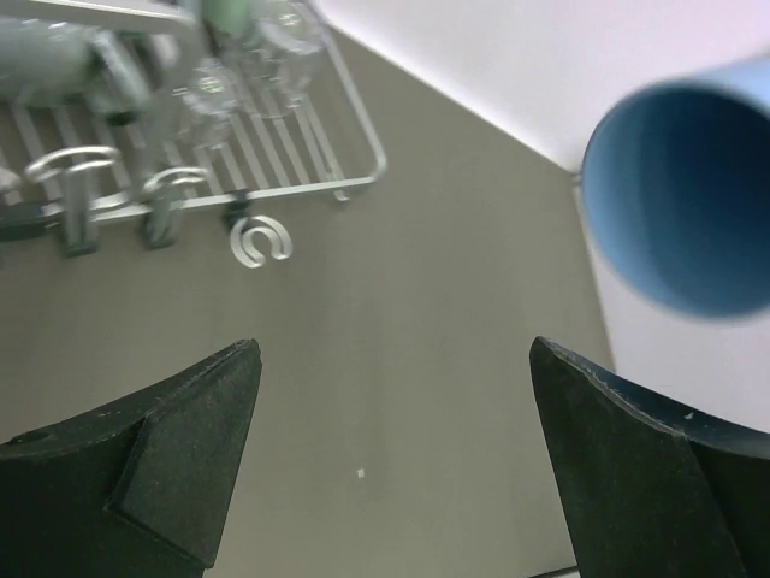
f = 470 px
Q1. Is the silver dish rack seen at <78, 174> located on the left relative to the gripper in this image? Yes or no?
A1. Yes

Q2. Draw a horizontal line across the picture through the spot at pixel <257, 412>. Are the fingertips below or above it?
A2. Above

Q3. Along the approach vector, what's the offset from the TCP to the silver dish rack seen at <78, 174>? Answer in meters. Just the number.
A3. 0.13

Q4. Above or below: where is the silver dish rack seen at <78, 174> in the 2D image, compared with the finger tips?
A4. Above

